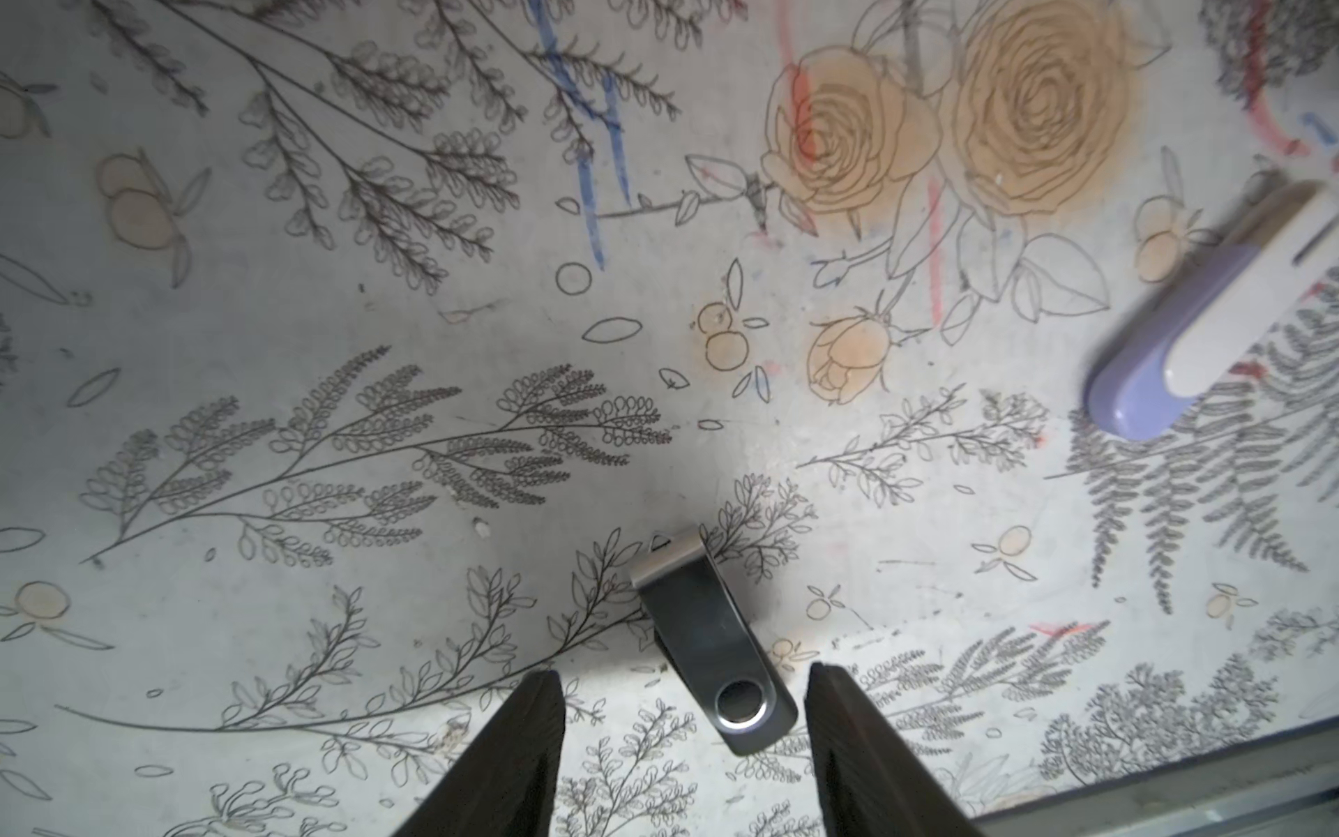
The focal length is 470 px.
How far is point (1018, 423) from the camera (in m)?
0.108
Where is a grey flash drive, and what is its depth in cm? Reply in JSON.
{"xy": [704, 637], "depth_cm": 9.8}
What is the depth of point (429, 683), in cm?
10.5
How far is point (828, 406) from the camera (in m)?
0.101
